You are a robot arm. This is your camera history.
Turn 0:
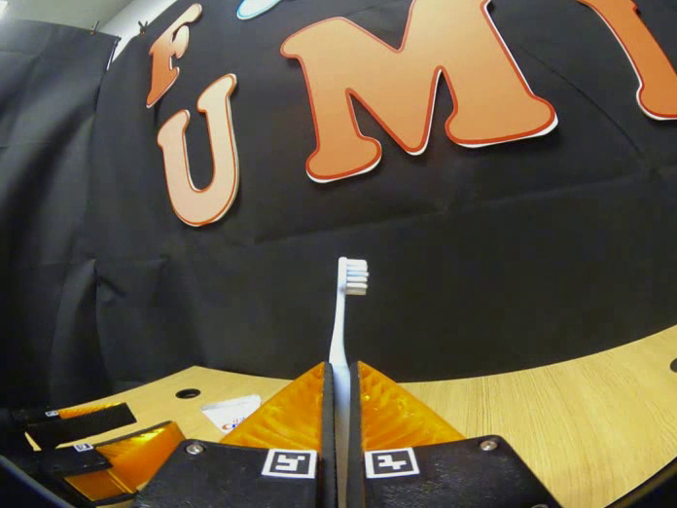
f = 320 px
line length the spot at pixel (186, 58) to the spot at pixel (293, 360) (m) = 0.807
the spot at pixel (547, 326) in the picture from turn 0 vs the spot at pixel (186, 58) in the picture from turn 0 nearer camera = spot at pixel (547, 326) in the picture from turn 0
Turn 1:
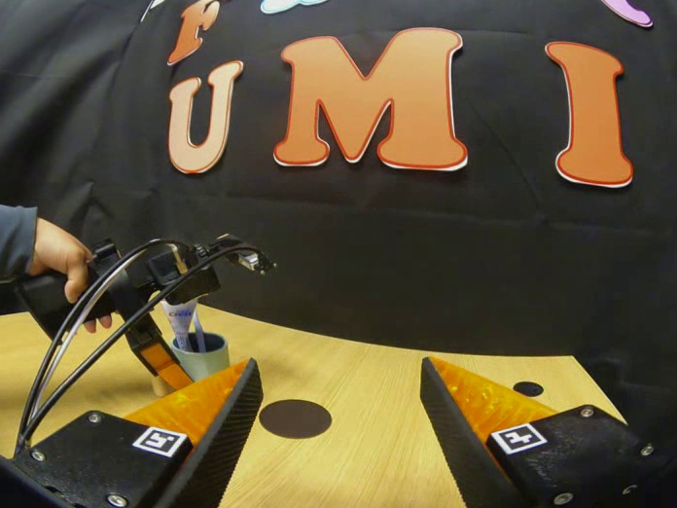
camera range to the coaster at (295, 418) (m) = 0.346
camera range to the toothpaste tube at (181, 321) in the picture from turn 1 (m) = 0.353
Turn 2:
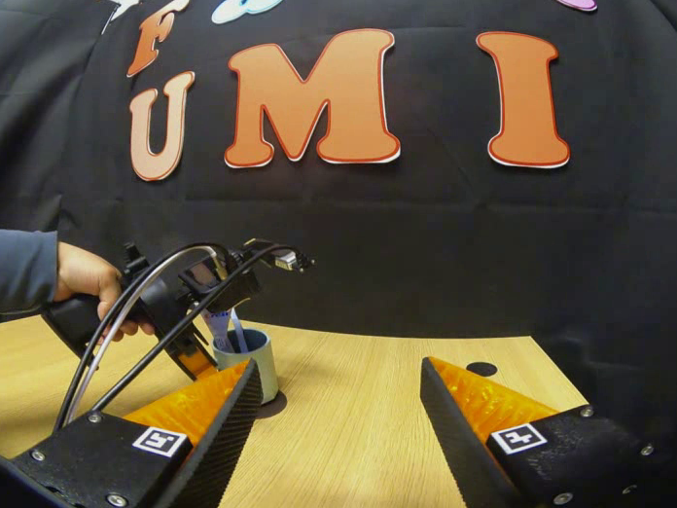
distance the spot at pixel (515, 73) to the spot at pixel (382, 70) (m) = 0.232
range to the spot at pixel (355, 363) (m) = 0.499
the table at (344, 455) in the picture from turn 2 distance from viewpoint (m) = 0.271
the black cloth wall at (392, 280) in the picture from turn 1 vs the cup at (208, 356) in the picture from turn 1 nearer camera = cup
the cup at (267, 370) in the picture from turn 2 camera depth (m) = 0.369
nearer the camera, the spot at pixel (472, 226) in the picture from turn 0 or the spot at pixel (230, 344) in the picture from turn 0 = spot at pixel (472, 226) in the picture from turn 0
